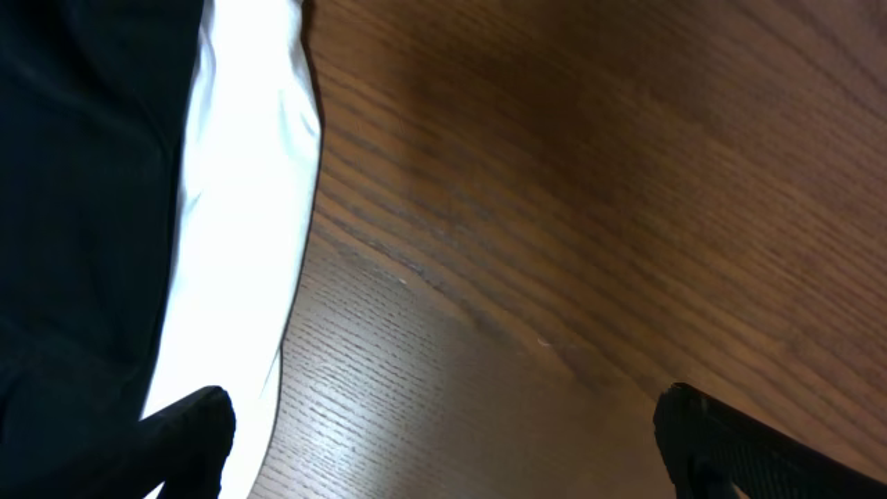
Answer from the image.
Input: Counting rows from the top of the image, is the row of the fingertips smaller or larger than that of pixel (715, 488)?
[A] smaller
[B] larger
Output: A
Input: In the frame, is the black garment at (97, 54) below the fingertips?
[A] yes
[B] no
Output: B
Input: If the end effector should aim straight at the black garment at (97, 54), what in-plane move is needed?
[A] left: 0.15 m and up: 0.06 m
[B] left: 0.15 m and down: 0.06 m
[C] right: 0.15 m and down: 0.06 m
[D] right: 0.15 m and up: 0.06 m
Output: A
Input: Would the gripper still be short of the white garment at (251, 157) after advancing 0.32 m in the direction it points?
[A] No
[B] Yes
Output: A
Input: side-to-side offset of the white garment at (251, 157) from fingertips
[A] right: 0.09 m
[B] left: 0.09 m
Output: B
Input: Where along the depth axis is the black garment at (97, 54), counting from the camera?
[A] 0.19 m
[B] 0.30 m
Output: A
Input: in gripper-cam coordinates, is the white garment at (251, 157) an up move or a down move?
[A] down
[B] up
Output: B
